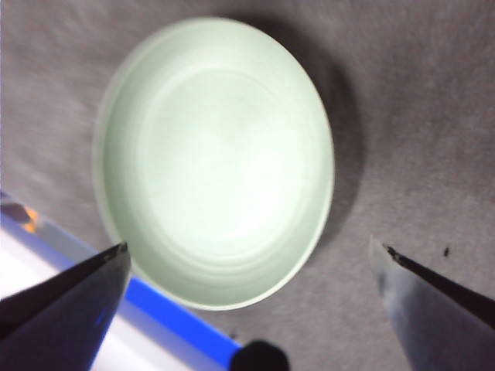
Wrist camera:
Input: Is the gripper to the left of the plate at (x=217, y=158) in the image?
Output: no
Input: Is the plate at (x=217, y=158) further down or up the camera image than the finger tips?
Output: up
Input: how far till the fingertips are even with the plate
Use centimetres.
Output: 13.8 centimeters
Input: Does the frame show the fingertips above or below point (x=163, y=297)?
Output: above
